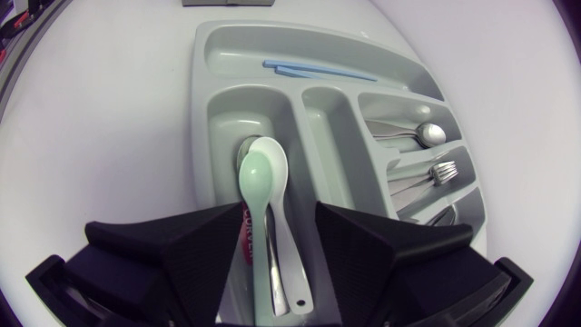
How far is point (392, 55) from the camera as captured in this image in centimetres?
24.1

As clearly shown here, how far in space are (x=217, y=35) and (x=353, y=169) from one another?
0.169 metres

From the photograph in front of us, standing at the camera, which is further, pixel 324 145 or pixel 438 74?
pixel 438 74

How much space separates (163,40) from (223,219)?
20.1cm

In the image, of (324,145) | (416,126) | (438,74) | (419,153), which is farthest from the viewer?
(438,74)

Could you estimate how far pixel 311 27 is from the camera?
0.191 meters

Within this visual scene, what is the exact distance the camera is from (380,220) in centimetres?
7.3

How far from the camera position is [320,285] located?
0.370 ft

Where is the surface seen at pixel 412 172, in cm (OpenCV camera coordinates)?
(15.7, 2.3, 21.2)

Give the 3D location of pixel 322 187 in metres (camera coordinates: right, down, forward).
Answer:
(0.024, 0.021, 0.121)

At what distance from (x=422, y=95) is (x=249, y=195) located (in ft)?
0.771

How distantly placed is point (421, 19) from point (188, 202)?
0.726 metres

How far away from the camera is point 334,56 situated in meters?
0.229

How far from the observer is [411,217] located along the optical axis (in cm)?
16.6

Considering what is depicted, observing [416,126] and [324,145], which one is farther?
[416,126]

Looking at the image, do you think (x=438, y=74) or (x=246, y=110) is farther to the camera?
(x=438, y=74)

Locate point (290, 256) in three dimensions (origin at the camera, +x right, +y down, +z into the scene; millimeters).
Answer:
(5, 70, 128)

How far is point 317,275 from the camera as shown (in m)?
0.116

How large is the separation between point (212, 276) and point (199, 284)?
14 millimetres

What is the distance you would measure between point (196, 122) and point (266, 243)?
89mm

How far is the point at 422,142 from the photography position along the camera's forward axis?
251 mm

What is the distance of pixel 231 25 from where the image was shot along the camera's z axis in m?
0.162

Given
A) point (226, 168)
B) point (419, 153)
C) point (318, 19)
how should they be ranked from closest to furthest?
point (226, 168), point (419, 153), point (318, 19)
